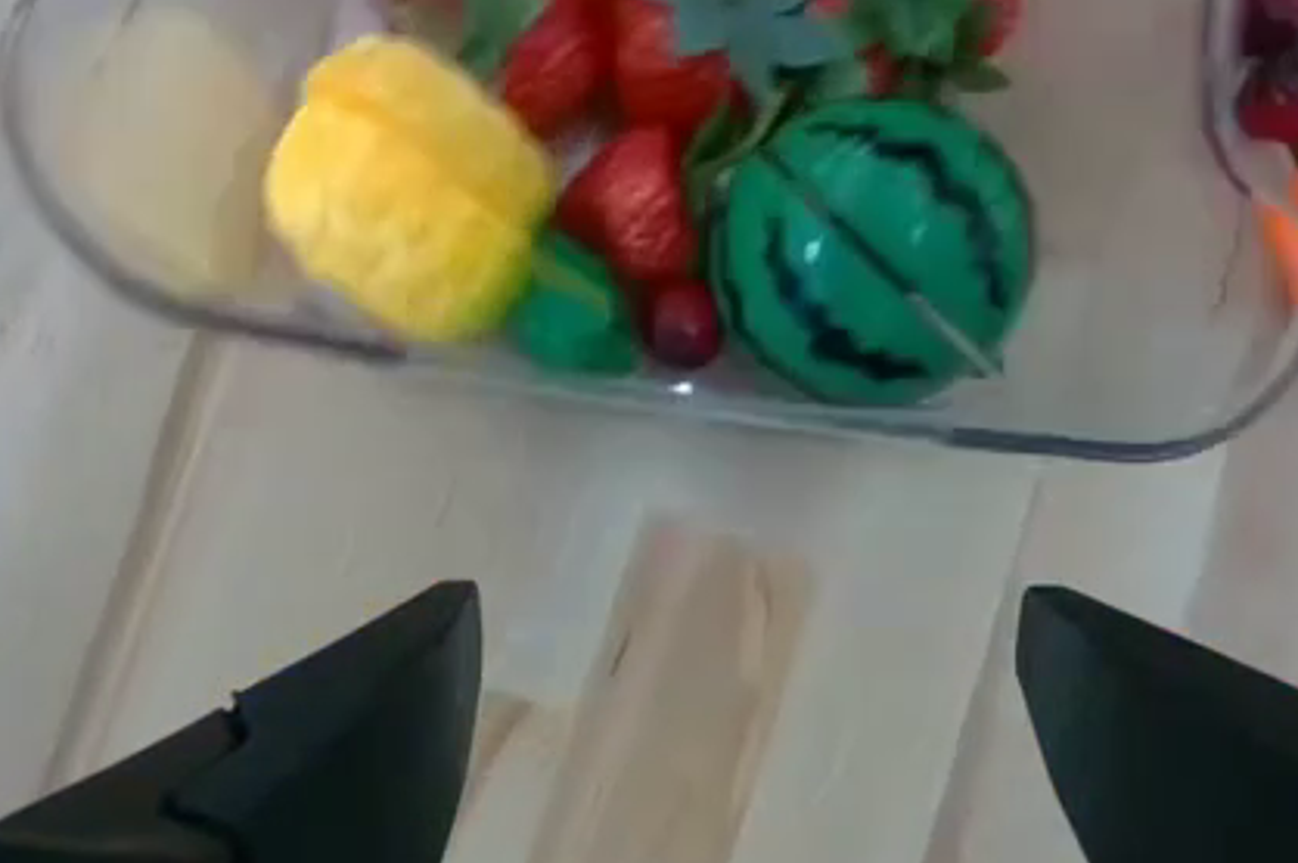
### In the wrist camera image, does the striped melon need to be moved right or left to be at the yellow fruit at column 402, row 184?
left

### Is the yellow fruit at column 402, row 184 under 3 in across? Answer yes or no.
yes

